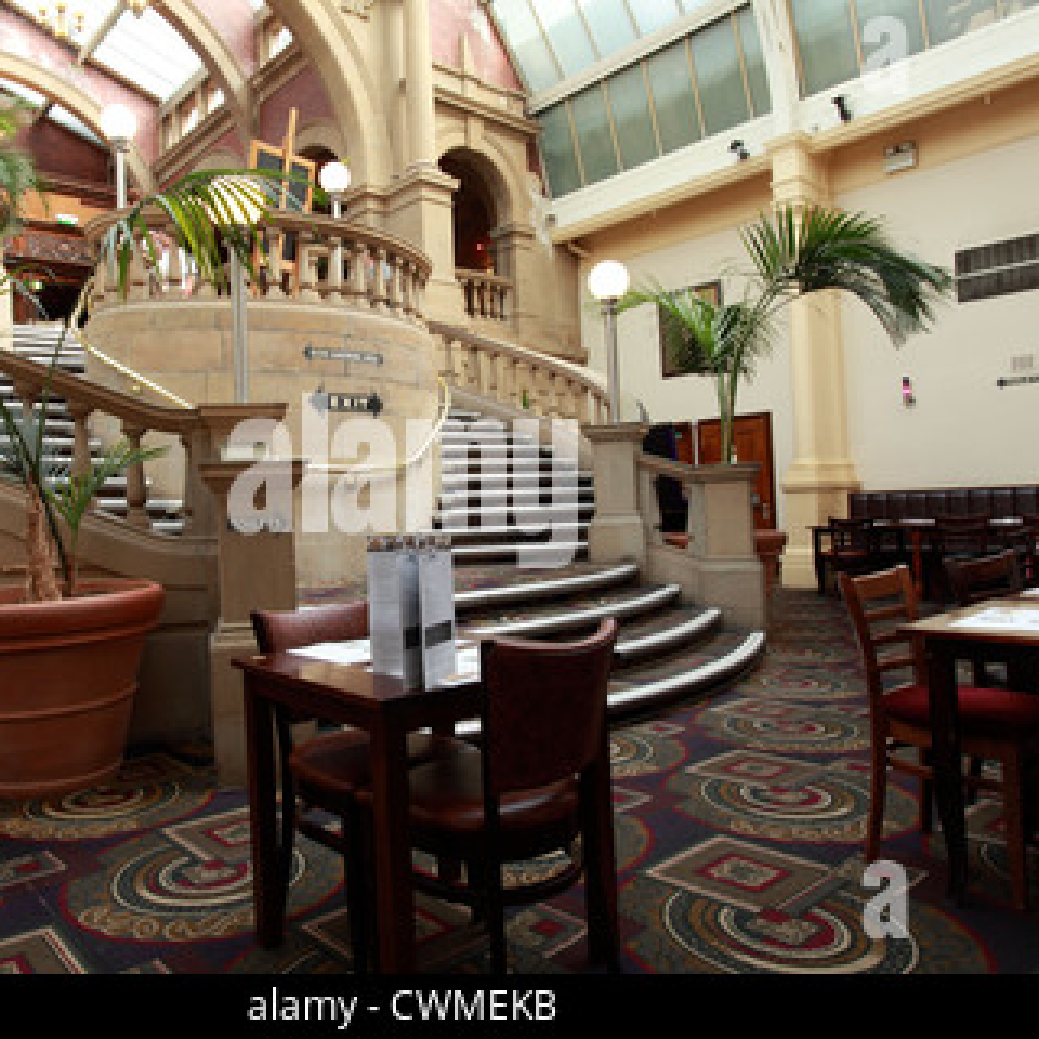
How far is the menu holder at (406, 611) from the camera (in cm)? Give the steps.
Edge pixels: (408, 534), (413, 688)
True size ~ 36.5 cm
Size in pixels = sqrt((413 - 408)**2 + (688 - 534)**2) = 154 px
Focal length ~ 820 px
Distance from the camera = focal length * true size / size in pixels = 820 * 36.5 / 154 = 194.4 cm
